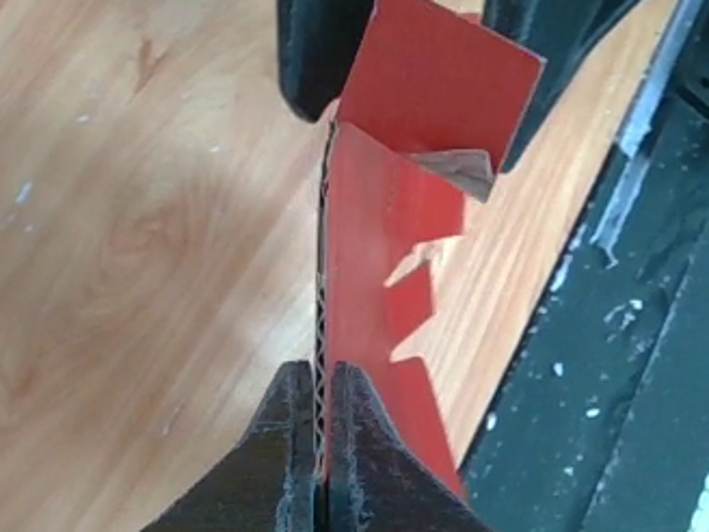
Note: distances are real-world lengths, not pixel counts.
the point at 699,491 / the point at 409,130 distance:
14 inches
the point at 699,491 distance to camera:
18 inches
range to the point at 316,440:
4 inches
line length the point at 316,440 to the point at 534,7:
3 inches
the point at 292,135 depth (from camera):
16 inches
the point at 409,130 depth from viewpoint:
6 inches
